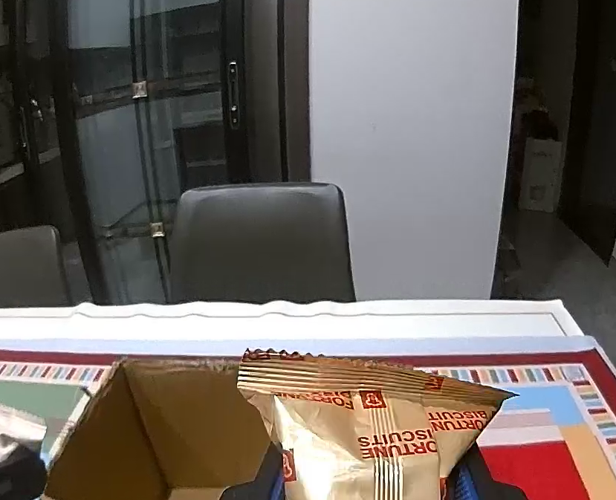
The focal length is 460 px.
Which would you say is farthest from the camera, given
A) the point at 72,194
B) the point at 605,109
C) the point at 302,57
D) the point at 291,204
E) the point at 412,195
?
the point at 605,109

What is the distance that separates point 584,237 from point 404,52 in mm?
2342

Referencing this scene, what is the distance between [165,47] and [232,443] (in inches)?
54.68

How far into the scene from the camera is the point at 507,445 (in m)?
0.40

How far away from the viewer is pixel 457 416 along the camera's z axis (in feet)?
0.32

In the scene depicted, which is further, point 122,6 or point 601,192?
point 601,192

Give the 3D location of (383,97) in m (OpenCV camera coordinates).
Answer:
(0.203, -0.443, 1.261)

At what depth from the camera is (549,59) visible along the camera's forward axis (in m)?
3.08

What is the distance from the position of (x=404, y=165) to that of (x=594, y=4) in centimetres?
248.6

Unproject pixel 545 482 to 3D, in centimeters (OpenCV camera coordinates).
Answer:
(22.2, 21.5, 34.9)

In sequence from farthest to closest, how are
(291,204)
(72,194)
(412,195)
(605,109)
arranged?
1. (605,109)
2. (72,194)
3. (412,195)
4. (291,204)

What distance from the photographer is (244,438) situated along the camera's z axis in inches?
13.53

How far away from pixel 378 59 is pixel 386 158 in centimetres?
30.0

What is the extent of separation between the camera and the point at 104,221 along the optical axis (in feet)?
5.43

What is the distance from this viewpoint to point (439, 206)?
1366 mm

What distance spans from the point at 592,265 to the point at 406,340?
8.008ft

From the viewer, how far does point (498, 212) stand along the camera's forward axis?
1.35m

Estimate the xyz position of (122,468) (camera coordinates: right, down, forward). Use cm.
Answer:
(-15.1, 16.1, 30.7)

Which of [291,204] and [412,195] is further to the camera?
[412,195]

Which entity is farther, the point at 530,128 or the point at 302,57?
the point at 530,128

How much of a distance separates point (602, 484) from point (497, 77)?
116.4cm

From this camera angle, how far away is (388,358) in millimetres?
556

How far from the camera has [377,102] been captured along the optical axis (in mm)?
1268
